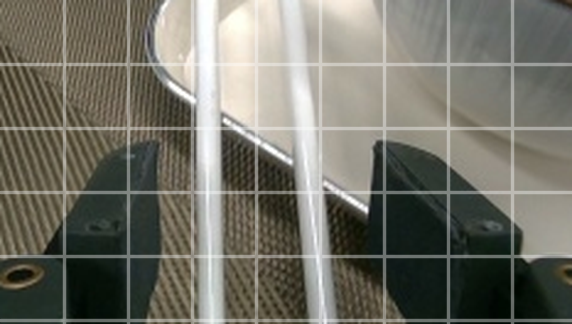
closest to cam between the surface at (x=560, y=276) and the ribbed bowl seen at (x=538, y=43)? surface at (x=560, y=276)
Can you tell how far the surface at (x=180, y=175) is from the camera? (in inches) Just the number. 5.7
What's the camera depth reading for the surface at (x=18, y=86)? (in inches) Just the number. 6.2
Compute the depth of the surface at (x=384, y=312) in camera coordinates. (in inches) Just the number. 5.0
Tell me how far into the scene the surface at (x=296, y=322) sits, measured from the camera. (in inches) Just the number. 4.9
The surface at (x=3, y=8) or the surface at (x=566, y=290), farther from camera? surface at (x=3, y=8)
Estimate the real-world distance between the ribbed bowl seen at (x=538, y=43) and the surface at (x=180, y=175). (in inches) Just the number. 3.6
